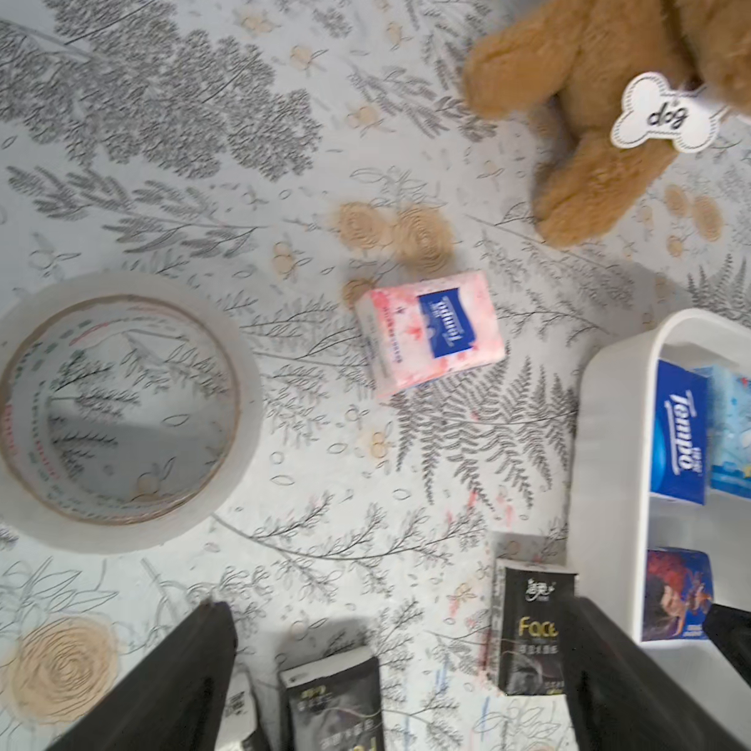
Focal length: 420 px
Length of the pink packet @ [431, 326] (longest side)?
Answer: 7.6 cm
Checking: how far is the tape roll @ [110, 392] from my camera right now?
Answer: 19.3 cm
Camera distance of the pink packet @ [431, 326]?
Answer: 22.6 cm
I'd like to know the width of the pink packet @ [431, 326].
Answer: 4.8 cm
